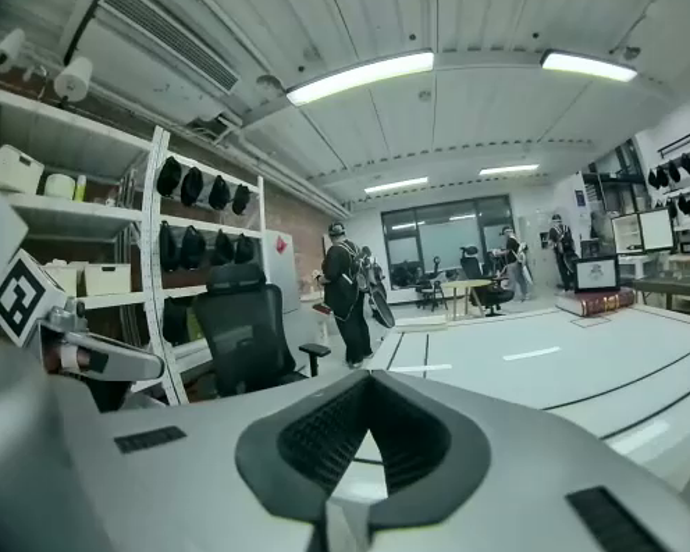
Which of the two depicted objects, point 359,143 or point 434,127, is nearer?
point 434,127

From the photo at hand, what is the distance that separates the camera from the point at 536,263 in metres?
3.52

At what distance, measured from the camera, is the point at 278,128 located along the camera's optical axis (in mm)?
2300

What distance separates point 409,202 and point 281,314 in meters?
4.25

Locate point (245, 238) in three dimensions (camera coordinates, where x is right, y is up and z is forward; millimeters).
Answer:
(-799, 293, 1617)

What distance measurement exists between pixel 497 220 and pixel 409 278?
8.200 ft

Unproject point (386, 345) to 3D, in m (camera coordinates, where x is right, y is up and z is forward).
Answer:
(0.107, -0.188, 0.541)

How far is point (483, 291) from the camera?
230.5cm

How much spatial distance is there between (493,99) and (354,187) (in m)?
3.08

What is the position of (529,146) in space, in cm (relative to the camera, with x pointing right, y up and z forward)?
(316.4, 228.7, 245.3)

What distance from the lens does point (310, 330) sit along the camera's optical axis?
259.6 centimetres

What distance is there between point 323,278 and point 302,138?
201.4cm

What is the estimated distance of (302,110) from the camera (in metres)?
2.02

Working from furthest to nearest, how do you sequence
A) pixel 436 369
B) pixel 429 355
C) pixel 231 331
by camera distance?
1. pixel 231 331
2. pixel 429 355
3. pixel 436 369

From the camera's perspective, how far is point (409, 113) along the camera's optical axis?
2131 millimetres

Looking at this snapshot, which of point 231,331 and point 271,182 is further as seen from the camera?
point 271,182

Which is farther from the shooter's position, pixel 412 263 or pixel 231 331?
pixel 412 263

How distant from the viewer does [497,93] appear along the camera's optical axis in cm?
156.2

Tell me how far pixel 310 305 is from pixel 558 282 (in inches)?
208.22

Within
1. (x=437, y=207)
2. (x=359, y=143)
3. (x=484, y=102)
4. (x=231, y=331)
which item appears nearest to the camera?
(x=231, y=331)

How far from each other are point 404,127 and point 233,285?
2.83 m

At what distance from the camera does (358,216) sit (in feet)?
16.27

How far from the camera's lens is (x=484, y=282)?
200.1 centimetres
